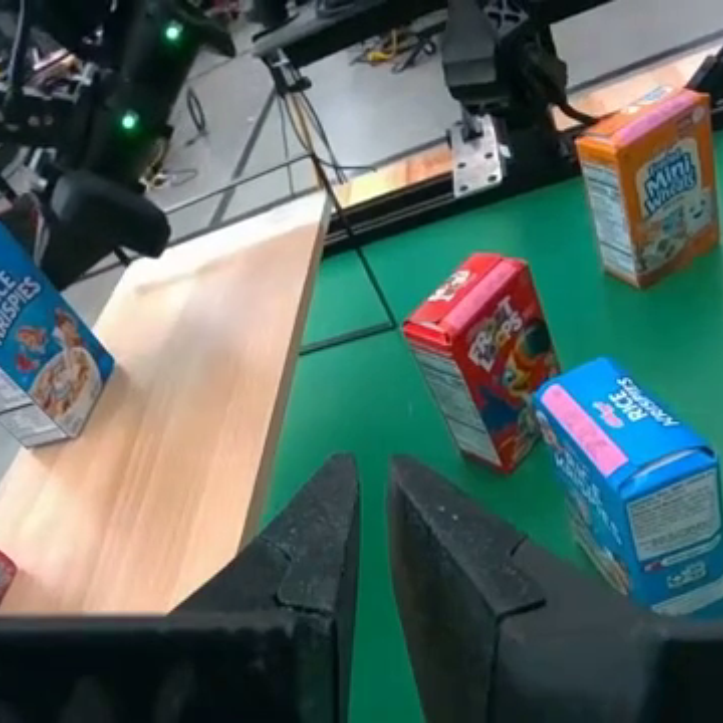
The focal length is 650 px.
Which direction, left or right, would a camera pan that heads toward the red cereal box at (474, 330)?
right
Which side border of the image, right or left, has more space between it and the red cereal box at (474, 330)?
left
